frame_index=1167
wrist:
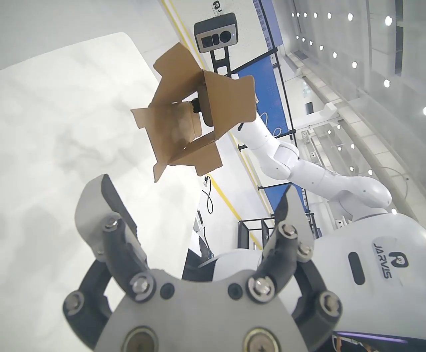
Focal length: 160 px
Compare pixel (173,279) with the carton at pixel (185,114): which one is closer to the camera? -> pixel (173,279)
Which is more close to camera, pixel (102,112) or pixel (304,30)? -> pixel (102,112)
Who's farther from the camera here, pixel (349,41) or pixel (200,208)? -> pixel (349,41)
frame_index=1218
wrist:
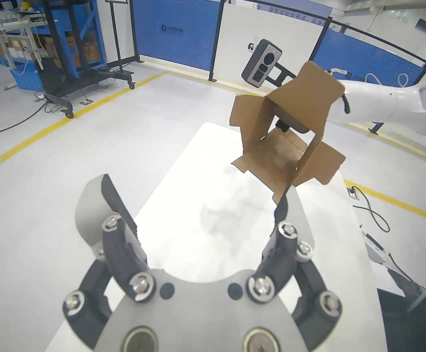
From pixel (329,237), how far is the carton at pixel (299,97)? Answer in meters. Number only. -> 0.43
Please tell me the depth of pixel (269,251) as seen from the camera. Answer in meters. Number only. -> 0.07
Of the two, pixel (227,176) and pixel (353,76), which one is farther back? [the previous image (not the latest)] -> pixel (353,76)
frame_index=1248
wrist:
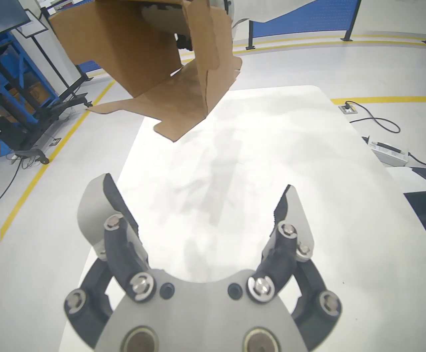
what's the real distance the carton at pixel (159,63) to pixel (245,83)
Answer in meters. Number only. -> 1.96
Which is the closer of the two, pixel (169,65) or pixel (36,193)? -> pixel (169,65)
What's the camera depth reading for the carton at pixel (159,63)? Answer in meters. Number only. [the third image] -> 0.19
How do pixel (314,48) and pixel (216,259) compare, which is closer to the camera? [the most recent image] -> pixel (216,259)
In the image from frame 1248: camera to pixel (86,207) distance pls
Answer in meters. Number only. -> 0.08
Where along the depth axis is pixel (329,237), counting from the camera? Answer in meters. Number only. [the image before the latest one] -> 0.41
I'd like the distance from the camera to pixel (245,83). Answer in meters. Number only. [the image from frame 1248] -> 1.80
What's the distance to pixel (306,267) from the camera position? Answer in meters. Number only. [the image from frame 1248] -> 0.07
